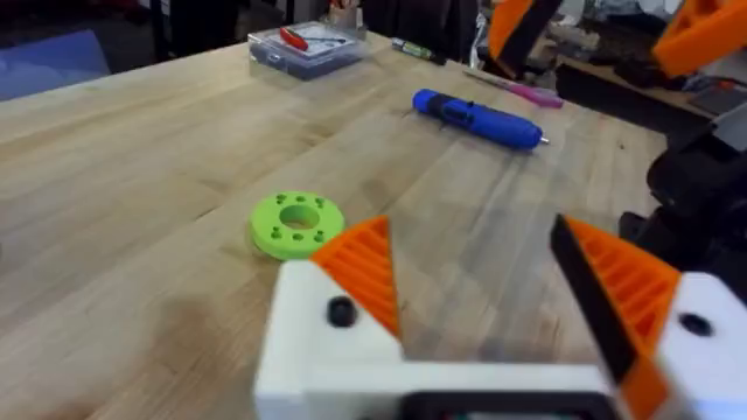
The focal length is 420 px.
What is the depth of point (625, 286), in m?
0.124
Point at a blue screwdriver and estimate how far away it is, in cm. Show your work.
Pixel: (479, 119)
Opposite edges: (475, 135), (484, 105)
Span in the image = √((484 - 475)² + (135 - 105)²) = 31 px
Real span ≈ 4.7 cm
Distance = focal length × real span / span in the image = 420 × 4.7 / 31 = 63.7 cm
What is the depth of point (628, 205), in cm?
58.3
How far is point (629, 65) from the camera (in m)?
1.678
